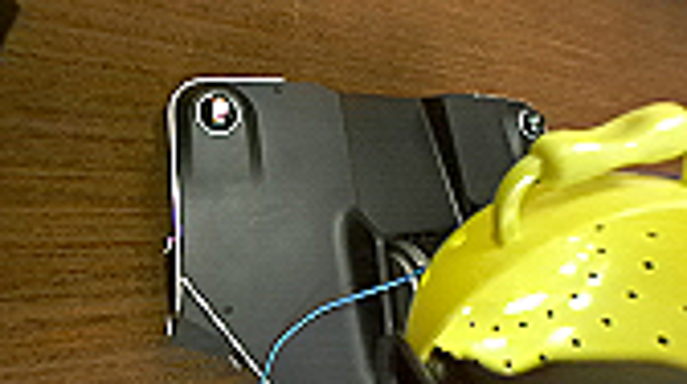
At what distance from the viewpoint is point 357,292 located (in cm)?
45.4

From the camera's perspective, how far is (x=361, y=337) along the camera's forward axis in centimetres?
44.4

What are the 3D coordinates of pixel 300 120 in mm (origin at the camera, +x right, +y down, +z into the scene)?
(-59, -99, 511)

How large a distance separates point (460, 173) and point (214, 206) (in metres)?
0.376

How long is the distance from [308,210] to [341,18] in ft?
1.562

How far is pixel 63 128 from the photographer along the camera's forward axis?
54.0cm

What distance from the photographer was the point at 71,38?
1.942 ft

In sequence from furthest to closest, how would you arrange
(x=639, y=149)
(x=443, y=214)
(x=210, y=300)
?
(x=443, y=214), (x=210, y=300), (x=639, y=149)

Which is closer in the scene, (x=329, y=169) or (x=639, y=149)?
(x=639, y=149)

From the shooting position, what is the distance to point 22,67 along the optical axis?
1.901 ft

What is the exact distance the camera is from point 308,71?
0.672 metres

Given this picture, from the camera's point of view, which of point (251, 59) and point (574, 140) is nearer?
point (574, 140)

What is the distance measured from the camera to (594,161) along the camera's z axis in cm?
12.4

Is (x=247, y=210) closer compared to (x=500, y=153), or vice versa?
(x=247, y=210)

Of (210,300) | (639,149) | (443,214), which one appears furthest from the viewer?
(443,214)

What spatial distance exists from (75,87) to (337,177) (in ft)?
1.379

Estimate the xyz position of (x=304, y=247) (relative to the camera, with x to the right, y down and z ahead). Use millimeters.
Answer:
(-48, 68, 460)

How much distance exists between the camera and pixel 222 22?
649 mm

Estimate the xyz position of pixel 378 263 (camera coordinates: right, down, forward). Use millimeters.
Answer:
(41, 84, 435)

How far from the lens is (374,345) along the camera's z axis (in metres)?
0.440

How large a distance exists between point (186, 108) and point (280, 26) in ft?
1.101

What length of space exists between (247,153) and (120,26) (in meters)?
0.348

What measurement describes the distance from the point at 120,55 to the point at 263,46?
225 millimetres
